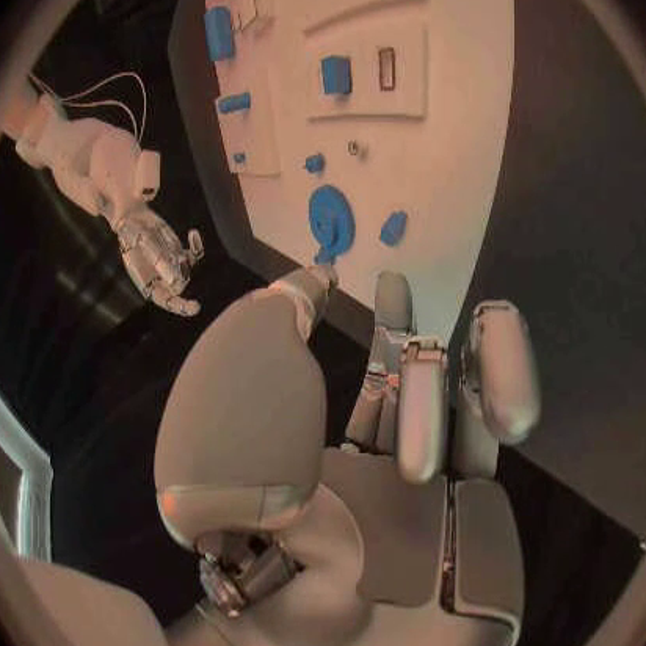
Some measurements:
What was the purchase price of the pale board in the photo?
The photo cannot show that.
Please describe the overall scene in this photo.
A robotic hand with rounded, light-coloured segments fills the foreground, in front of a pale board holding several blue pieces of various shapes. Another robotic hand and arm with thin cables is visible on the left. The surroundings are mostly dark.
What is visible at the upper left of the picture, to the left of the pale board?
A robotic arm and hand.
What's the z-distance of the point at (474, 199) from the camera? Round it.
11 cm
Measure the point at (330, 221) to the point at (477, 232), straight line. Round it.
13 cm
